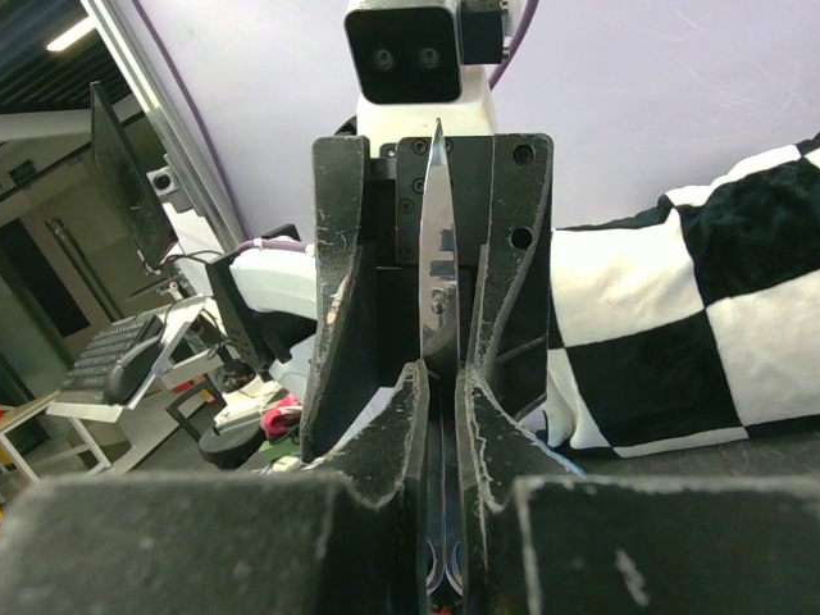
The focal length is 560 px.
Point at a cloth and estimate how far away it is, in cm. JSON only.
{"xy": [775, 308], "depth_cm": 53.2}
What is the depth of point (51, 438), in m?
4.087
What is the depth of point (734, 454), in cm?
63.4
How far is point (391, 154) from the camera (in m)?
0.227
